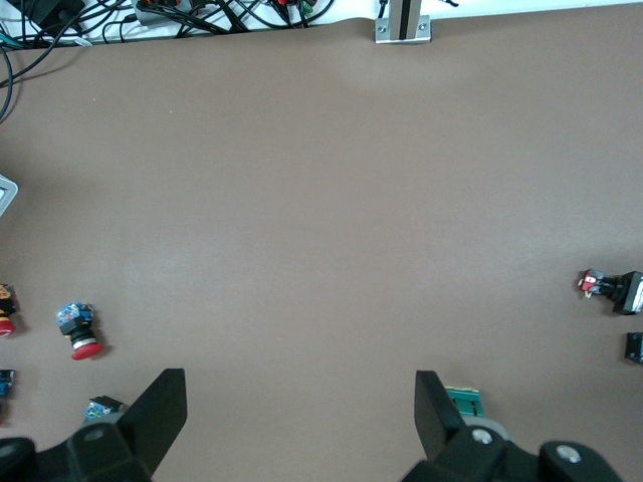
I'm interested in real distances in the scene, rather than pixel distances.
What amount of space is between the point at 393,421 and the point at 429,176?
32.7 cm

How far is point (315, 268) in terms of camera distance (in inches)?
21.12

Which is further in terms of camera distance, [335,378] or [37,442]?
[37,442]

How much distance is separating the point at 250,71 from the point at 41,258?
43.0 centimetres

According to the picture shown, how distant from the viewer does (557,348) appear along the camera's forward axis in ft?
1.584

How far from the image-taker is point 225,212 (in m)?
0.566

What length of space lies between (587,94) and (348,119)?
1.075ft

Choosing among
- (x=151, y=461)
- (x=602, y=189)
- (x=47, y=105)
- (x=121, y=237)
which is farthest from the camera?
(x=47, y=105)

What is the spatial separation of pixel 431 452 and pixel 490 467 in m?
0.033

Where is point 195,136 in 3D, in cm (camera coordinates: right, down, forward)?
(-19.7, -16.7, 59.1)

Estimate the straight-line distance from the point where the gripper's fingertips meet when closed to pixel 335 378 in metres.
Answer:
0.364

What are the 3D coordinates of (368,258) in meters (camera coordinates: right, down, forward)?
(0.059, 0.018, 0.530)

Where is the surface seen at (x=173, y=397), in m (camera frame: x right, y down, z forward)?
(-0.054, 0.055, 0.139)

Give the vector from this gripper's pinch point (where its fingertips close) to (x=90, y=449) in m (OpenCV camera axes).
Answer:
(-0.050, -0.010, -0.065)

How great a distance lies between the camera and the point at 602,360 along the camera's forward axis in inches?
18.67

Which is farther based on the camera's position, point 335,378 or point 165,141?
point 165,141

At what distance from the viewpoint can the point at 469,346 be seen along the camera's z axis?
1.627 feet

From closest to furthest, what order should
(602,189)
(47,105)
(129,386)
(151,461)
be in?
1. (151,461)
2. (602,189)
3. (129,386)
4. (47,105)

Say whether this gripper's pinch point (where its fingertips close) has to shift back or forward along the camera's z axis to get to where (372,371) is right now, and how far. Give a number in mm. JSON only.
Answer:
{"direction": "forward", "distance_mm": 342}

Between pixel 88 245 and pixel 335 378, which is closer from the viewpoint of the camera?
pixel 335 378

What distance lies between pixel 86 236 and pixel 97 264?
49mm

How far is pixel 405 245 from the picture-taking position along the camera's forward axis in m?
0.526

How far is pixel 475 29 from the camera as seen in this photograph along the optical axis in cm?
56.1

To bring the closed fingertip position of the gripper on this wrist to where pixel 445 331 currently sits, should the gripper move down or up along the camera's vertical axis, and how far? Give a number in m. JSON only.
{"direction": "down", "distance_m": 0.050}

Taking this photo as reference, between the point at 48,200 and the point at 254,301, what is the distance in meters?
0.374

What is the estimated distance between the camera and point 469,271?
511mm

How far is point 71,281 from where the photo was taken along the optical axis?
0.579m
